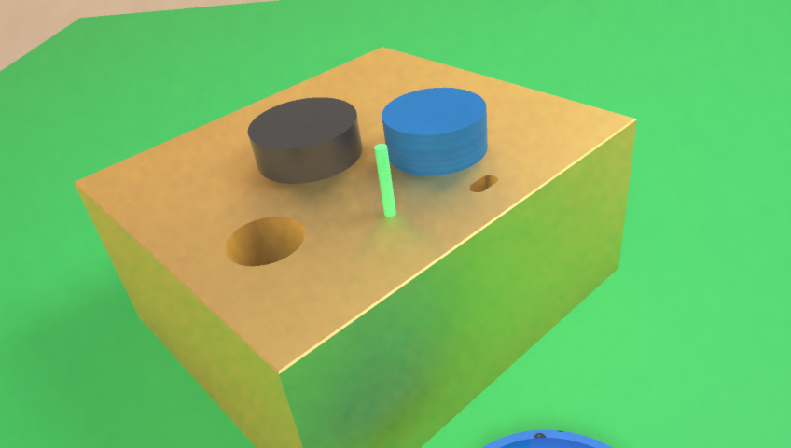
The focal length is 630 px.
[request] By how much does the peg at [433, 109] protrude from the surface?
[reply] Approximately 1.7 centimetres.
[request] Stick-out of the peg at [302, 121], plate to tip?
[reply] Approximately 1.5 centimetres.
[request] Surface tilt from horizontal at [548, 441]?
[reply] Approximately 77 deg.
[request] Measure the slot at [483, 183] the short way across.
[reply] Approximately 0.6 centimetres.
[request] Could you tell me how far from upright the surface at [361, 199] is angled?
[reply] Approximately 90 deg.
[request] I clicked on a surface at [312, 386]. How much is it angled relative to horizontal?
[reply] Approximately 90 deg.
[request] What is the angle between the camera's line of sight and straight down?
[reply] Approximately 54 deg.
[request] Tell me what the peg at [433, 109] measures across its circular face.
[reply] Approximately 4.0 centimetres.
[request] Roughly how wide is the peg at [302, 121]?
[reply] Approximately 4.3 centimetres.
